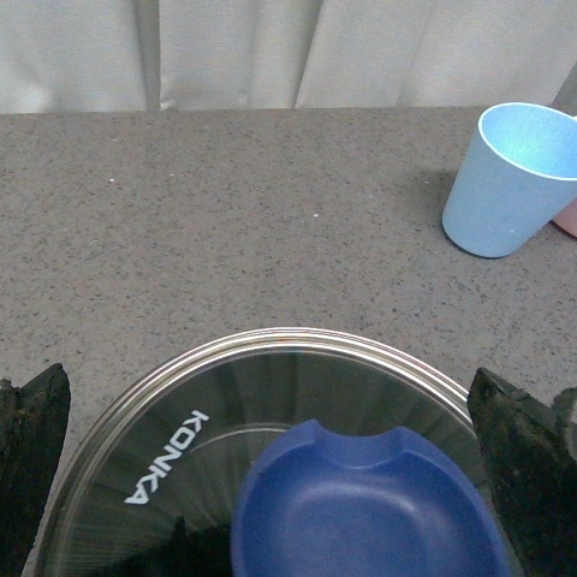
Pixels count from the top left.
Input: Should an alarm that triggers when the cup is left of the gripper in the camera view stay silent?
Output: Yes
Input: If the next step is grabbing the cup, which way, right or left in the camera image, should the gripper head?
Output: Right
